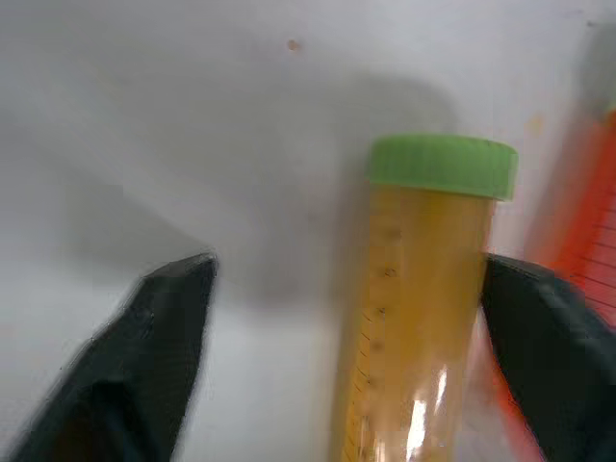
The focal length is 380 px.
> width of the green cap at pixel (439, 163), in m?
The green cap at pixel (439, 163) is roughly 0.012 m across.
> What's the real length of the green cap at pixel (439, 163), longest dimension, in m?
The estimated length of the green cap at pixel (439, 163) is 0.034 m.
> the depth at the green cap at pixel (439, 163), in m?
Measured from the camera, the green cap at pixel (439, 163) is 0.084 m away.
